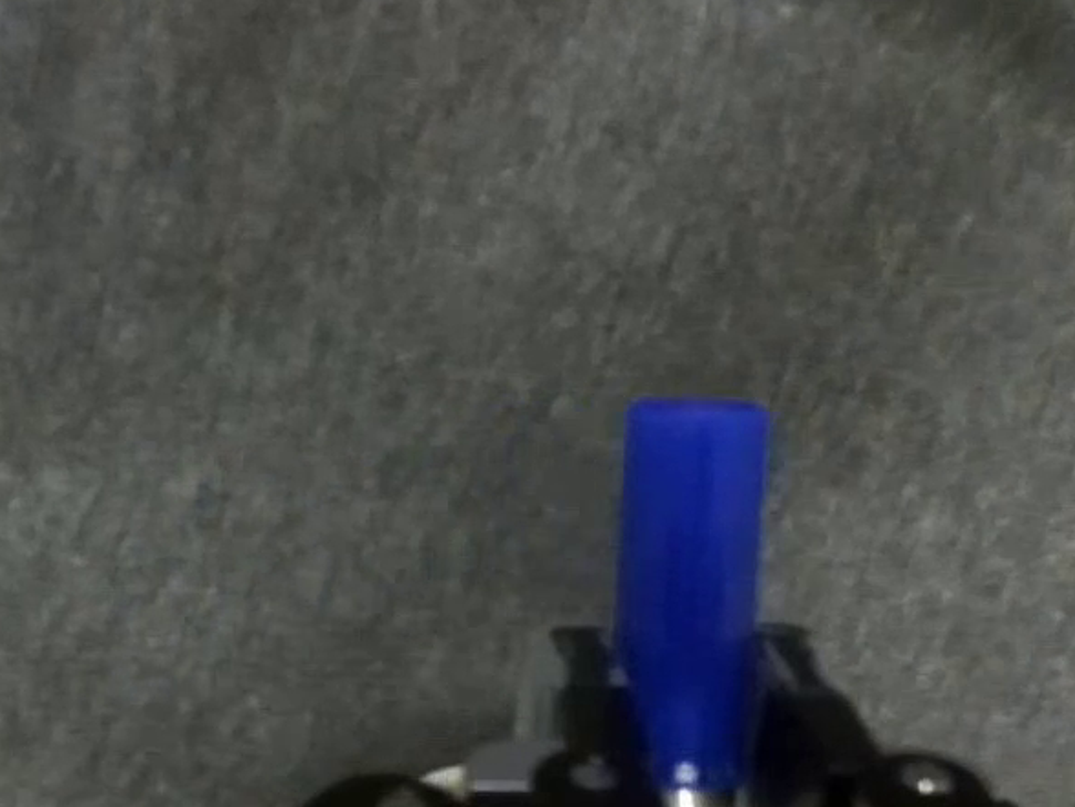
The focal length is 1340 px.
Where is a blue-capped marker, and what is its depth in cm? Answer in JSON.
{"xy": [695, 438], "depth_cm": 15.9}
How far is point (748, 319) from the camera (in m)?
0.20
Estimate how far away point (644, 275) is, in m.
0.20
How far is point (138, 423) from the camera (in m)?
0.19
